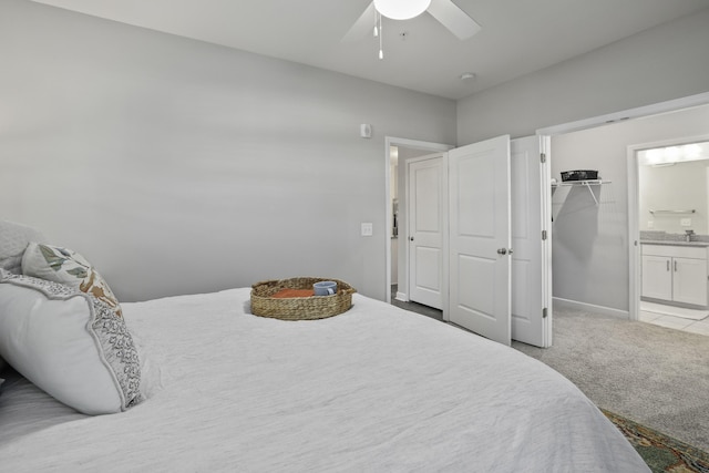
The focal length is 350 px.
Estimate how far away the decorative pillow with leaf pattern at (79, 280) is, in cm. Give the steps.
Edge pixels: (20, 261), (120, 306)
True span ≈ 37.9 cm
Span in pixels = √((120 - 20)² + (306 - 261)²) = 110 px
Depth = focal length · true span / span in pixels = 350 · 37.9 / 110 = 120.6 cm
